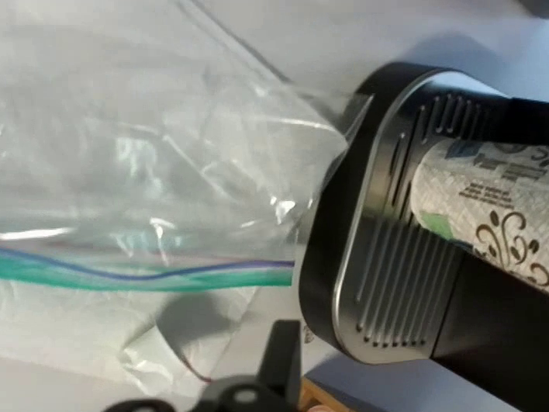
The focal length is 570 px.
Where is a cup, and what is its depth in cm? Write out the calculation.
Position in the image: (546, 208)
Edge pixels: (534, 287), (540, 146)
Span in the image = √((540 − 534)² + (287 − 146)²) = 141 px
Actual span ≈ 7.6 cm
Depth = focal length × actual span ÷ span in the image = 570 × 7.6 ÷ 141 = 30.7 cm
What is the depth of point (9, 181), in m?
0.242
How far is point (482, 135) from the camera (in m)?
0.388
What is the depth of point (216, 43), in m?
0.282
